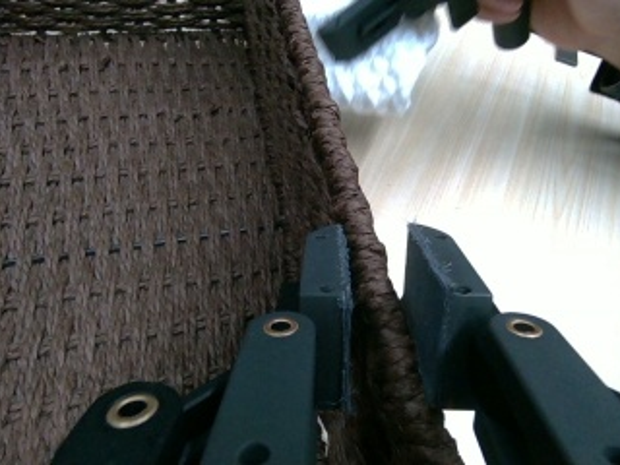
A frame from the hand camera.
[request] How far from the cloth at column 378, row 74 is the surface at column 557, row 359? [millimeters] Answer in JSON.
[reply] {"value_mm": 189}
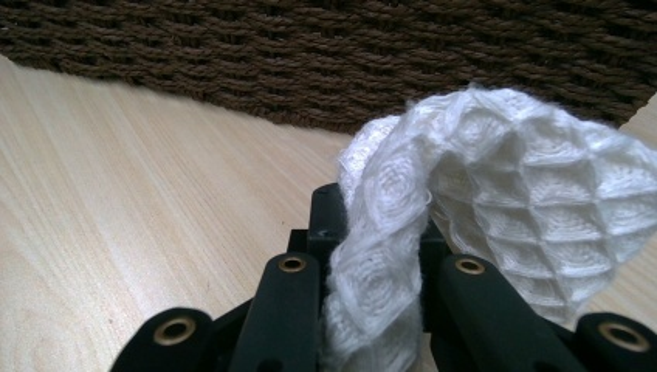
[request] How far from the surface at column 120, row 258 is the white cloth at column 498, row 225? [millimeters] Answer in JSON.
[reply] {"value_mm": 162}
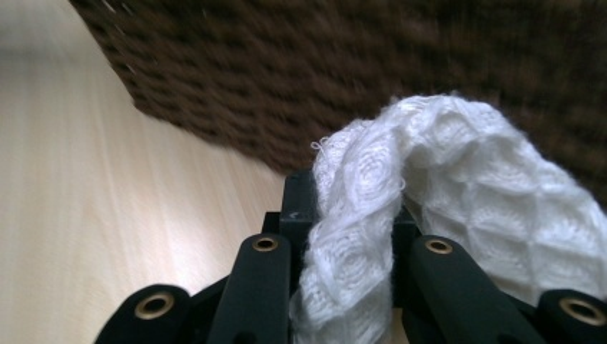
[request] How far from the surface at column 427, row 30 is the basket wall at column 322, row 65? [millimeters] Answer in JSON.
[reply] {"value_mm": 35}
